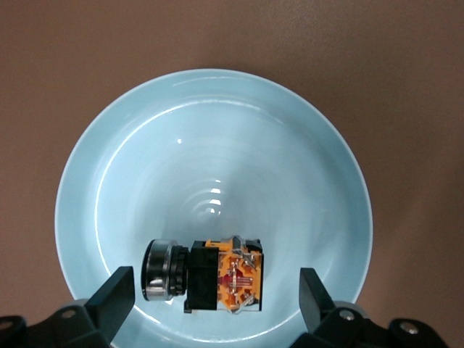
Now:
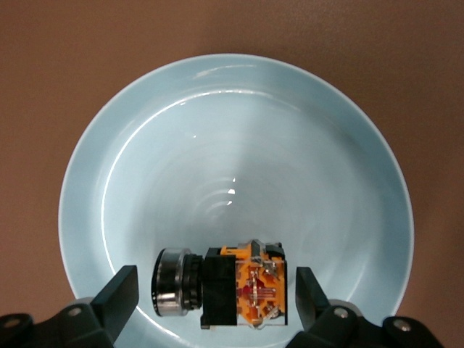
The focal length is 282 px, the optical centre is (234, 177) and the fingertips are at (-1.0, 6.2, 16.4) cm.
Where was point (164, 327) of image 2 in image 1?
[149, 313]
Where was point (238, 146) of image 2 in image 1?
[225, 151]
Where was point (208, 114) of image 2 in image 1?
[200, 121]
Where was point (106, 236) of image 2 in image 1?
[99, 226]
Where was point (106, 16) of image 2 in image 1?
[111, 25]
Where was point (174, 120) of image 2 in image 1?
[168, 125]
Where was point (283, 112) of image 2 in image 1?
[268, 124]
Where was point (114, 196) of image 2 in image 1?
[109, 190]
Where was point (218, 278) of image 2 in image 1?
[202, 267]
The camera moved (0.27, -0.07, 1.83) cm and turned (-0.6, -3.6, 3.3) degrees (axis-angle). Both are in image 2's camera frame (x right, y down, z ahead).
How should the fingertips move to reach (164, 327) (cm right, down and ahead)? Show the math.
Same point in image 1: (149, 313)
Lens distortion: small
Corrected for the turn = (149, 313) rotated by (0.6, 3.6, -3.3) degrees = (176, 311)
Shift in y = 311 - 327 = -16 px
Pixels from centre = 311 - 177 = 134 px
Depth = (focal length * move down - pixels from centre * move ahead) / shift = (282 * (-0.07) - 134 * 1.83) / (-16) = (-19.74 - 245.22) / (-16) = -264.96 / (-16) = 16.6 cm
Right of the camera = (x - centre x) * depth / focal length = (164 - 234) * 16.6 / 282 = -4.1 cm
Down from the camera = (y - centre y) * depth / focal length = (327 - 177) * 16.6 / 282 = 8.8 cm
Offset = (right, down, depth) - fingertips = (-4.1, 8.8, 16.6) - (-1.0, 6.2, 16.4) = (-3.1, 2.6, 0.2) cm
Would closing now pinch that exact spot? no
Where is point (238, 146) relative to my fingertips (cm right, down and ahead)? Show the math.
Same point in image 1: (225, 151)
Lens distortion: small
Corrected for the turn = (225, 151) rotated by (0.6, 3.6, -3.3) degrees = (241, 148)
Shift in x = 241 - 238 = 3 px, too small to triangulate
Depth: about 15.5 cm
Right of the camera = (x - centre x) * depth / focal length = (238 - 234) * 15.5 / 282 = 0.2 cm
Down from the camera = (y - centre y) * depth / focal length = (146 - 177) * 15.5 / 282 = -1.7 cm
Offset = (right, down, depth) - fingertips = (0.2, -1.7, 15.5) - (-1.0, 6.2, 16.4) = (1.2, -7.9, -0.9) cm
Would closing now pinch that exact spot? no
